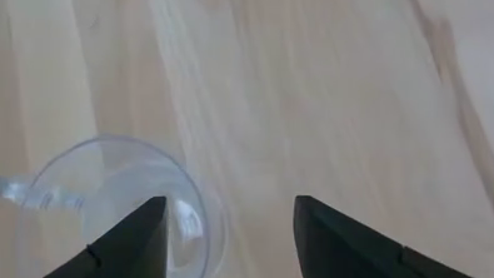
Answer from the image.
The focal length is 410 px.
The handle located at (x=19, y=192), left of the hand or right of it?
Relative to my fingers, the handle located at (x=19, y=192) is on my left.
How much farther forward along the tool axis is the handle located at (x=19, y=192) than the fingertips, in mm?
Along the tool axis, the handle located at (x=19, y=192) sits beyond the tool tip by 122 millimeters.
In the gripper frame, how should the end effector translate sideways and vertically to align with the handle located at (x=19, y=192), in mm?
To line the gripper up with the handle located at (x=19, y=192) in its own frame, it should move 116 millimeters to the left and 53 millimeters down.
